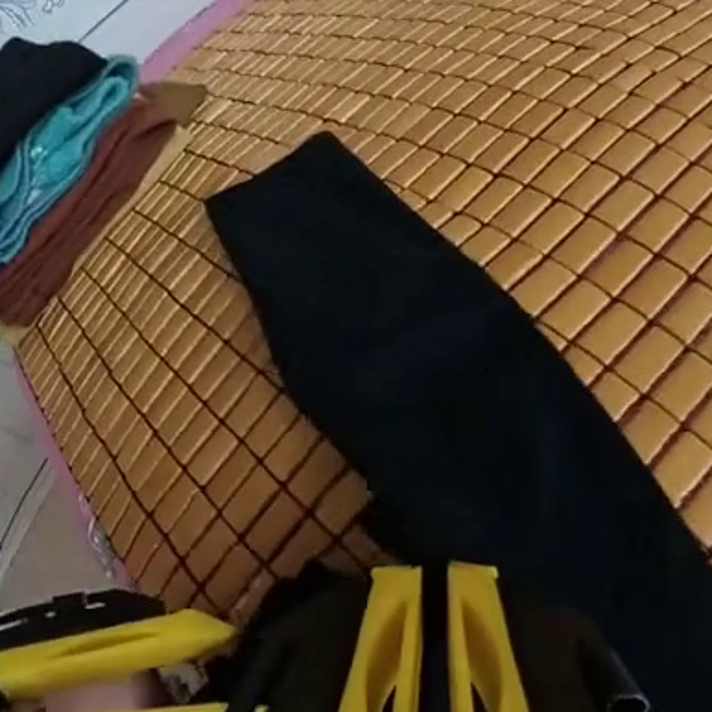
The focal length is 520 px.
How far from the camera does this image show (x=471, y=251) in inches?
10.53

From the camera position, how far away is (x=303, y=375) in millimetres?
255

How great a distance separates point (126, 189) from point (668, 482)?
50.1 centimetres

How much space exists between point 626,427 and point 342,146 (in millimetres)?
257

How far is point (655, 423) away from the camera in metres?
0.182

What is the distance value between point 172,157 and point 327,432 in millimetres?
357

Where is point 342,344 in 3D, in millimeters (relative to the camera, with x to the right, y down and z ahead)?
(-7, -6, 253)

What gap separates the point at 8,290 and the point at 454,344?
485 mm

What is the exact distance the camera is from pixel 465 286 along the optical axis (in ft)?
0.799

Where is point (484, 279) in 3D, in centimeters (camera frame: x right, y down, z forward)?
(5.8, -3.7, 24.3)

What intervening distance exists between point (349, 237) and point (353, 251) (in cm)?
1.3

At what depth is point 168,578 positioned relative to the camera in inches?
10.08

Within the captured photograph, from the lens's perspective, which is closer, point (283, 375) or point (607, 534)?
point (607, 534)

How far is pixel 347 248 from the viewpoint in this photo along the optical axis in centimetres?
28.7

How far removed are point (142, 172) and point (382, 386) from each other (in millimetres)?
374

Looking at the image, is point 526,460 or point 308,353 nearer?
point 526,460

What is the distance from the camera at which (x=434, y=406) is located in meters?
0.218

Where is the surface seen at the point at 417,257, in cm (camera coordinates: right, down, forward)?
(2.9, -5.0, 26.4)

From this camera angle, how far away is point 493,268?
0.857 feet

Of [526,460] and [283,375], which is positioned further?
[283,375]

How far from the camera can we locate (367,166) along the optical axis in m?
0.326
